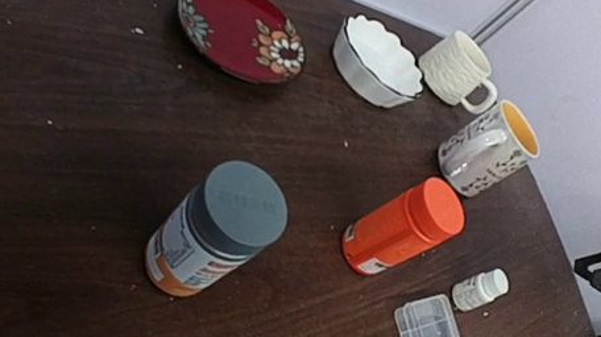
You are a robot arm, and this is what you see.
Q1. Suppose the orange bottle at [425, 216] gets flicked horizontally so it leaves the picture as soon as possible. Does it go right or left? Format: JSON
A1. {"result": "right"}

Q2. If the camera rolled a half turn around its lens axis, which side of the image would the orange bottle at [425, 216] be on, left or right? Format: JSON
A2. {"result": "left"}

